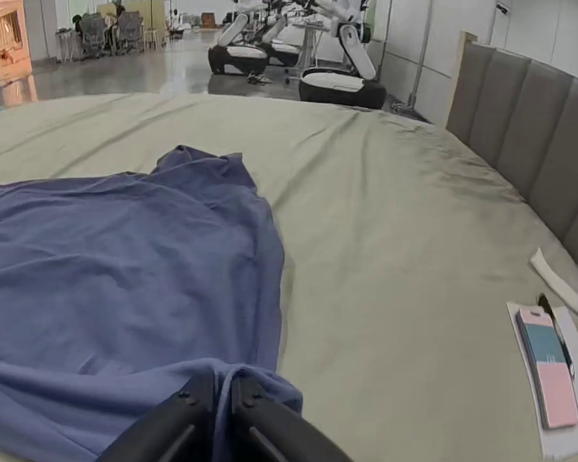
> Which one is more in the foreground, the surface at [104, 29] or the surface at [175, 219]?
the surface at [175, 219]
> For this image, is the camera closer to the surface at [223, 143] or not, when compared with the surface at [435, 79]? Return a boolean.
true
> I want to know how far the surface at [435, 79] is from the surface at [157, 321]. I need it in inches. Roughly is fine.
roughly 133 in
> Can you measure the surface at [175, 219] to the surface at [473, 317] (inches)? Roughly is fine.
roughly 15 in
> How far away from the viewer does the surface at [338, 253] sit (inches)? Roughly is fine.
roughly 15 in
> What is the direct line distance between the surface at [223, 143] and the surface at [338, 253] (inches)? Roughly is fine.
roughly 14 in
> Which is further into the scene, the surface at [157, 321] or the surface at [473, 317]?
the surface at [473, 317]
